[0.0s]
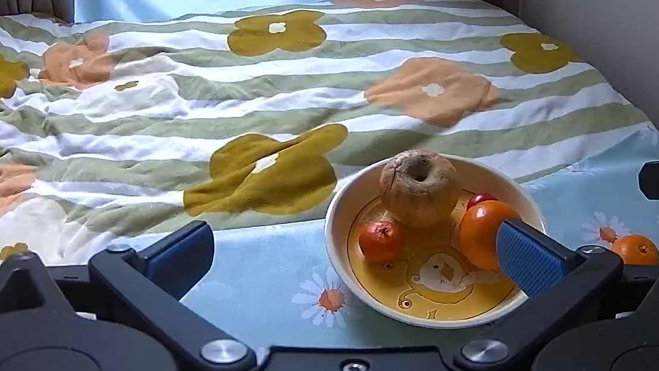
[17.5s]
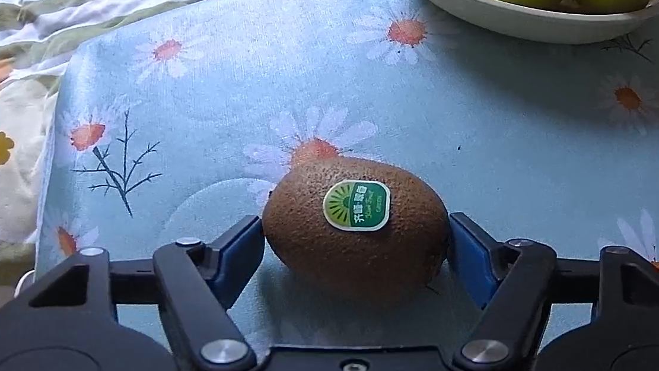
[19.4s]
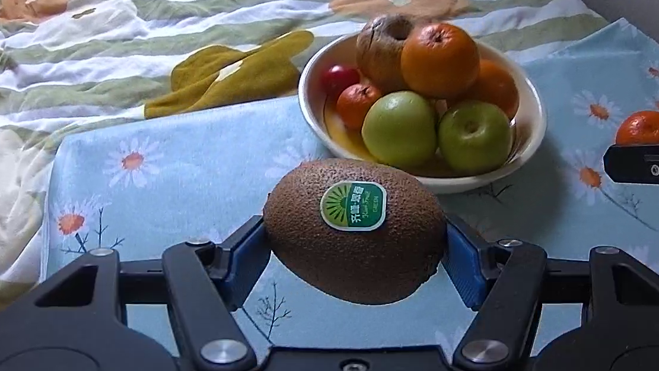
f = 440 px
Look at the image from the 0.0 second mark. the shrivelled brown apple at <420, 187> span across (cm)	6.8
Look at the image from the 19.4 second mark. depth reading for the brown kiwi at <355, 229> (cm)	12.4
